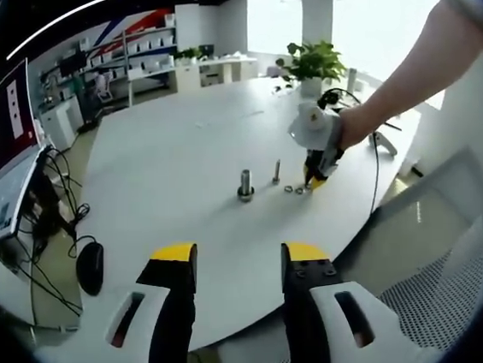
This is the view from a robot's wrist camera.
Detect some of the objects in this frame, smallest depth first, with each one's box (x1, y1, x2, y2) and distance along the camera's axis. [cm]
large metal bolt: [238, 170, 255, 203], 35.7 cm
metal nut: [237, 187, 255, 203], 36.0 cm
green potted plant: [275, 41, 346, 98], 81.6 cm
green potted plant: [173, 47, 201, 65], 293.8 cm

